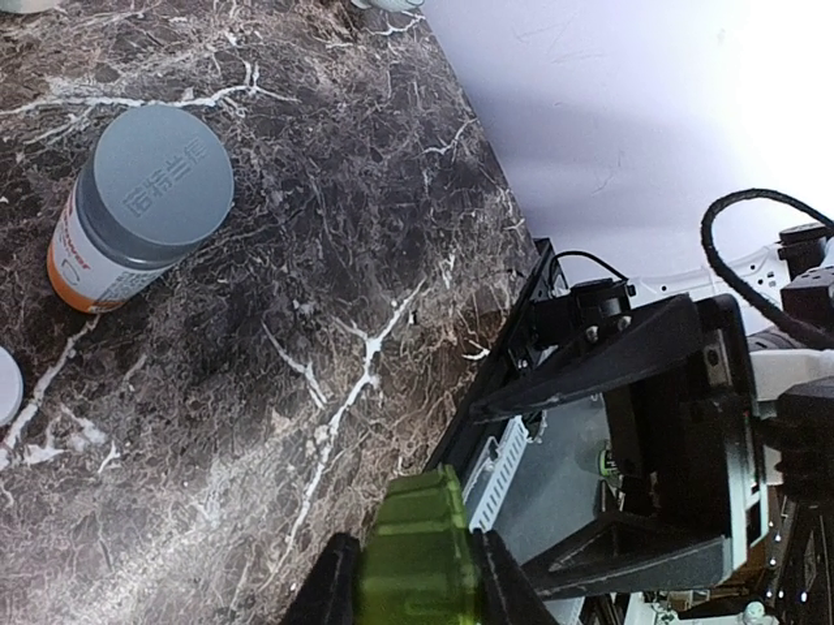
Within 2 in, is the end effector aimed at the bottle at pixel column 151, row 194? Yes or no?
No.

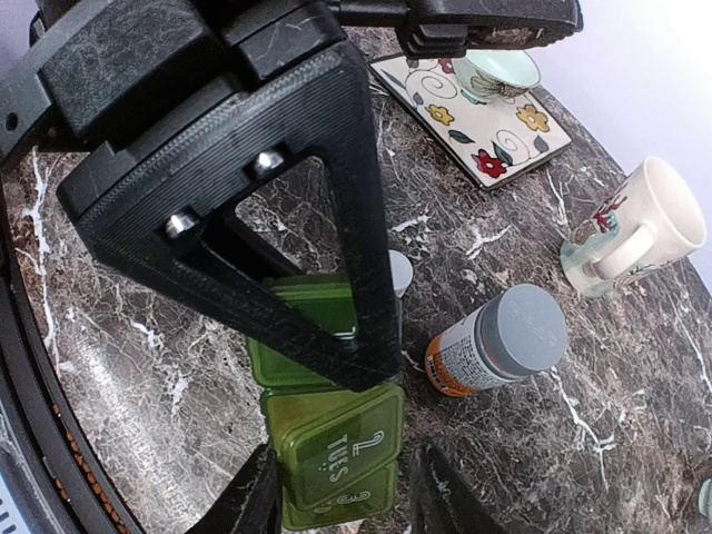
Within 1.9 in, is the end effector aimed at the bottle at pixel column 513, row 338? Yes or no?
No.

